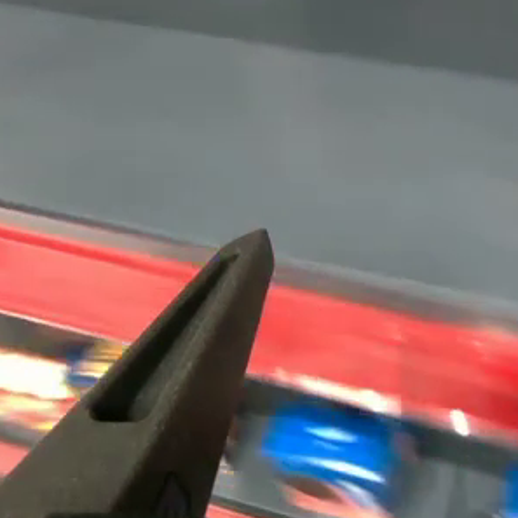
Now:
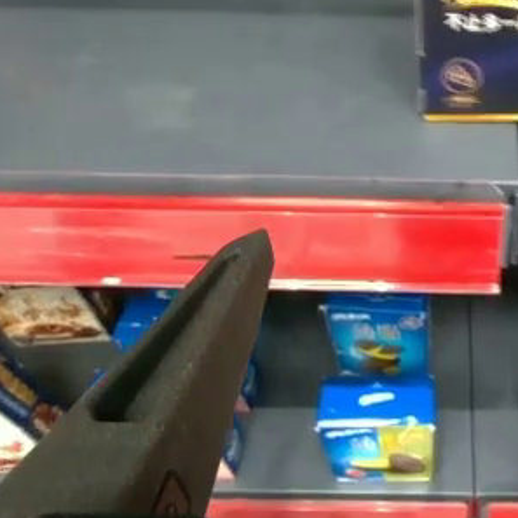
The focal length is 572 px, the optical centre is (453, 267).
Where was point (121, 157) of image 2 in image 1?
[425, 262]
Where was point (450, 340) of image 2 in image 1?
out of view
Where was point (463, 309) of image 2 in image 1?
out of view
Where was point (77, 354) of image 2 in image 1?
hidden
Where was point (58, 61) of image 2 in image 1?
[340, 116]
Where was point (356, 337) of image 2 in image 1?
out of view
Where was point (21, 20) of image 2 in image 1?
[298, 57]
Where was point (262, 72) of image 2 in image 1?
out of view
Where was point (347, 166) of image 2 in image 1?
out of view
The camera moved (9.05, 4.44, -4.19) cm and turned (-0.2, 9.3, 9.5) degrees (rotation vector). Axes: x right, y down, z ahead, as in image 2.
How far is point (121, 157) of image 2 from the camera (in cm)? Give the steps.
Same point in image 1: (425, 262)
Lens distortion: small
Corrected for the turn = (425, 262) rotated by (0.2, -9.3, -9.5) degrees = (330, 272)
Shift in x = 330 − 121 = 209 px
Pixels from centre = 330 − 453 = -123 px
Depth = (focal length × move right − pixels from centre × move ahead) / shift = (572 × 9.05 − (-123) × (-4.19)) / 209 = (5176.6 − 515.37) / 209 = 4661.23 / 209 = 22.3 cm
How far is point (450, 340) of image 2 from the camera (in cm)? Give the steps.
Same point in image 1: out of view, so can't triangulate
Depth ≈ 58.5 cm
